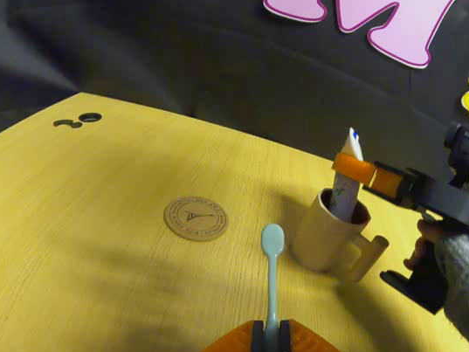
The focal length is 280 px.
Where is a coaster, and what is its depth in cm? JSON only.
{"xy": [195, 216], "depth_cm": 39.6}
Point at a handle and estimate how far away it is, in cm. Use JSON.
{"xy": [374, 246], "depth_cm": 32.7}
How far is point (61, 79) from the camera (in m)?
0.494
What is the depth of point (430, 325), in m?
0.352
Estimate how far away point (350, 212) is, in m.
0.352
